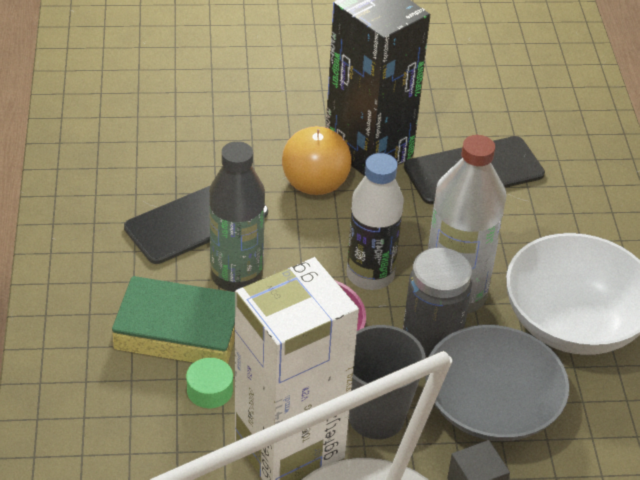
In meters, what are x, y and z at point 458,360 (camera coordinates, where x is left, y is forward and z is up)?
(-0.134, 1.381, -0.117)

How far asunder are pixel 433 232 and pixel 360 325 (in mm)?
116

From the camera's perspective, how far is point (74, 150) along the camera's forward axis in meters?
1.59

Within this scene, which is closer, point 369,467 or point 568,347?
point 369,467

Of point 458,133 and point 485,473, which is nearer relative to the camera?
point 485,473

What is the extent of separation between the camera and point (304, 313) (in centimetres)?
115.9

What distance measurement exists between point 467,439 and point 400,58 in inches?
15.96

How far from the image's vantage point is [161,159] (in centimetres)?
158.7

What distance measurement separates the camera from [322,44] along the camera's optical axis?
5.732 feet

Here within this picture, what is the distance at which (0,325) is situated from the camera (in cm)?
250.3

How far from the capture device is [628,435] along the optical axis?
134.4 centimetres

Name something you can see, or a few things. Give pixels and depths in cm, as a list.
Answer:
- cup [379,362]: 133.5 cm
- bottle [471,213]: 134.5 cm

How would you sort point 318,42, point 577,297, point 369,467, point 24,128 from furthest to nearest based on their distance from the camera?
point 24,128, point 318,42, point 577,297, point 369,467

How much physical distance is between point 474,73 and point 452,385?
1.617 feet

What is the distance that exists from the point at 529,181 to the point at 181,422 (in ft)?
1.64

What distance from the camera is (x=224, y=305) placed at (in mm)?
1396

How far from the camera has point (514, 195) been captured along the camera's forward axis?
1571mm

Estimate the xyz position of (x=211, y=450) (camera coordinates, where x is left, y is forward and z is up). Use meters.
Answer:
(0.100, 1.311, -0.193)
